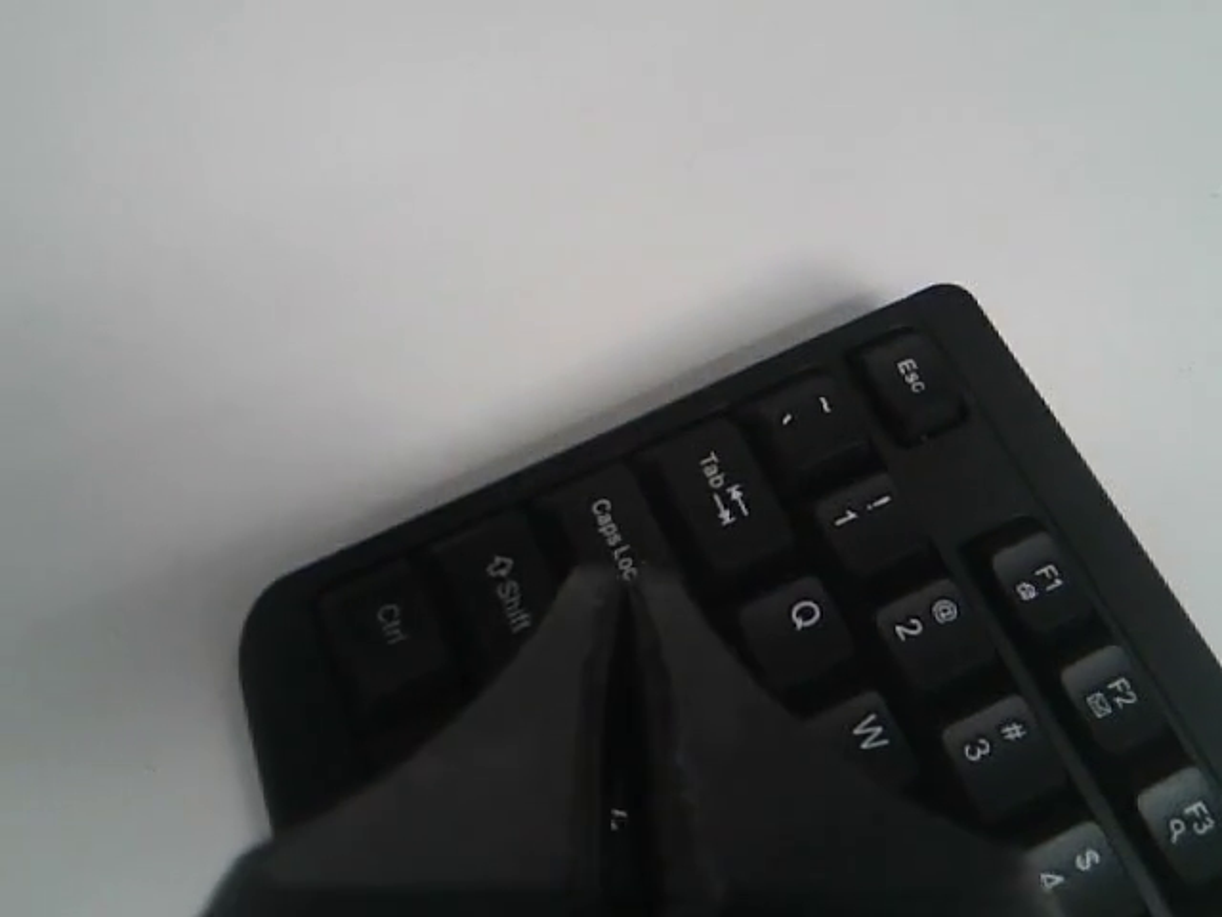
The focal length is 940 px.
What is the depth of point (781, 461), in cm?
15.4
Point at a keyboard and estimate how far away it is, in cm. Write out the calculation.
Position in the image: (871, 505)
Opposite edges: (380, 533), (1189, 621)
Apparent size = √((1189 − 380)² + (621 − 533)²) = 814 px
Actual size ≈ 12.7 cm
Depth = focal length × actual size ÷ apparent size = 940 × 12.7 ÷ 814 = 14.7 cm
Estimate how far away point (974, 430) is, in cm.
15.7
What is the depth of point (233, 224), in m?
0.19
